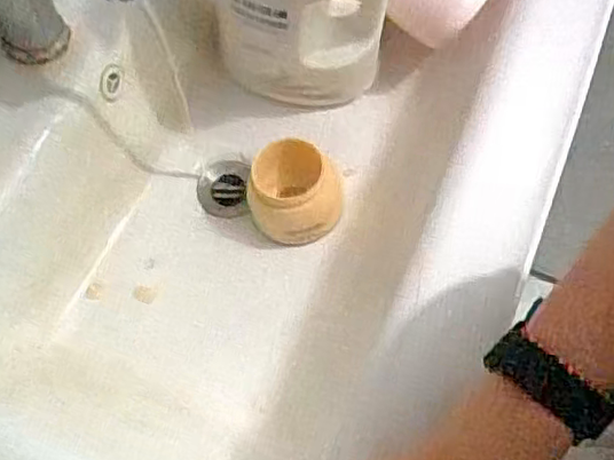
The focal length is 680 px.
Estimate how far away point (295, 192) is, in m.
0.549
